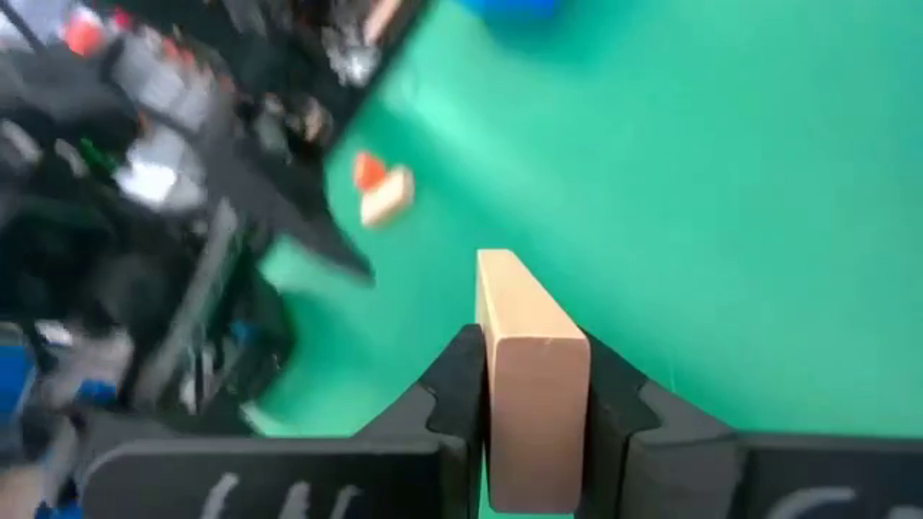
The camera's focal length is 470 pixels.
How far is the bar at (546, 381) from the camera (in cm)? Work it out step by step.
Real size: about 1.6 cm
Endpoints: (488, 381), (589, 381)
Apparent size = 589 - 488 = 101 px
Depth = focal length * real size / apparent size = 470 * 1.6 / 101 = 7.4 cm
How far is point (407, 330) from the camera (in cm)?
35.3
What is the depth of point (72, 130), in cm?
23.9
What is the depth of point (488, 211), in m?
0.347
